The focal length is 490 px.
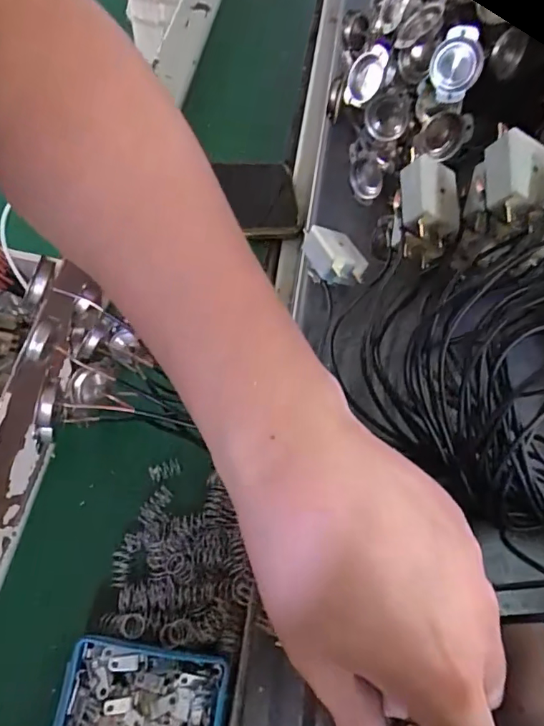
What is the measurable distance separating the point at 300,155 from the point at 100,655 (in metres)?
0.42

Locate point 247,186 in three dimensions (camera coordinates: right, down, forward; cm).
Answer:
(-2.0, -14.6, 40.8)

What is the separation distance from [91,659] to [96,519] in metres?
0.07

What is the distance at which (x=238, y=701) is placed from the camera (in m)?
0.22

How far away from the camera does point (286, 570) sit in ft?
0.50

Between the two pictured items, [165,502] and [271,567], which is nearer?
[271,567]

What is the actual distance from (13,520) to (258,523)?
0.583 ft

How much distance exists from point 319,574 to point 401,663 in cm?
3.3

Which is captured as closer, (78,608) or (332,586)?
(332,586)

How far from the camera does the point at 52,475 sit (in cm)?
28.0

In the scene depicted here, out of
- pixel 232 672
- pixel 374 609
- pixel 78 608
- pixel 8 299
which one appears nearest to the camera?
pixel 374 609

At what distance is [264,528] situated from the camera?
15.4 centimetres

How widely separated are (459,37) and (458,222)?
0.388 ft

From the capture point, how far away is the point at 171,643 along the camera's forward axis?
23.1 centimetres

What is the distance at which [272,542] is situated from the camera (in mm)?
154

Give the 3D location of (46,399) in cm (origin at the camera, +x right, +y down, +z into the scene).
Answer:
(-10.5, 1.7, 23.1)

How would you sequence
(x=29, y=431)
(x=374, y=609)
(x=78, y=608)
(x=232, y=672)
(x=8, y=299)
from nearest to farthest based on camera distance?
(x=374, y=609) → (x=232, y=672) → (x=78, y=608) → (x=29, y=431) → (x=8, y=299)

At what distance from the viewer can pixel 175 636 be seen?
23.3 centimetres

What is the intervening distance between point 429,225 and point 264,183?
177 mm

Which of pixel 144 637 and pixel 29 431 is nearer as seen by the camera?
pixel 144 637

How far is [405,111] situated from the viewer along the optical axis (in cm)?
33.5

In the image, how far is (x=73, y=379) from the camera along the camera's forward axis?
0.27m

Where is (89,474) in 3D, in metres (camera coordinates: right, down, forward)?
(-0.105, 0.064, 0.284)
